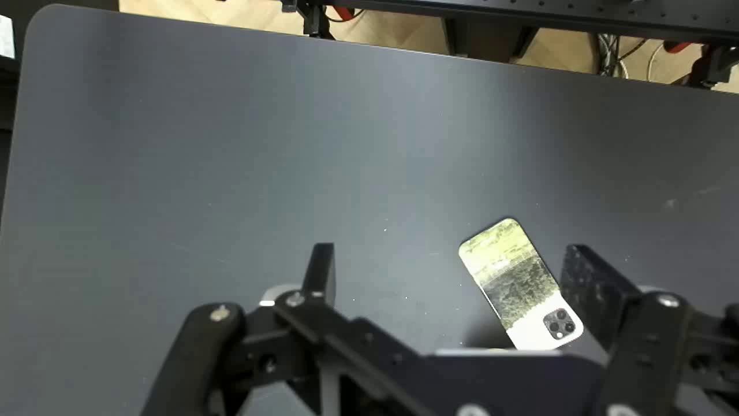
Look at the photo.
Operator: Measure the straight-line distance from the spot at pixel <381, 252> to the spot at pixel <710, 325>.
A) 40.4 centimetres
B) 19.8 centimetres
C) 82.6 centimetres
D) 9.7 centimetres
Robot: A
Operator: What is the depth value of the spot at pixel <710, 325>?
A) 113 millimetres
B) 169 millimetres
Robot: A
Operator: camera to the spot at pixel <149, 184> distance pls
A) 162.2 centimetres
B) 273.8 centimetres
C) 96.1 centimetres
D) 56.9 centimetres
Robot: D
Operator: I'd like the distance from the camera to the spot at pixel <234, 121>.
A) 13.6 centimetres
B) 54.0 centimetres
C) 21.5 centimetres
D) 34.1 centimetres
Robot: B
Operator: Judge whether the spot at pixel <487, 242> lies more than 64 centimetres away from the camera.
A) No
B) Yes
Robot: A
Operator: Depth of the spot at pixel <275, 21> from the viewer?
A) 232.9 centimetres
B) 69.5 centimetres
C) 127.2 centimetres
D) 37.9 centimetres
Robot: C
